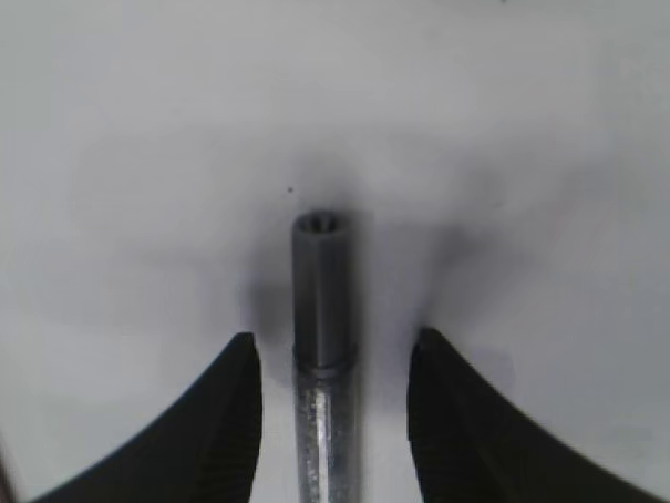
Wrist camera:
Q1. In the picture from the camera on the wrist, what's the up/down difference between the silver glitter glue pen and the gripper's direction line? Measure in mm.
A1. Up: 10 millimetres

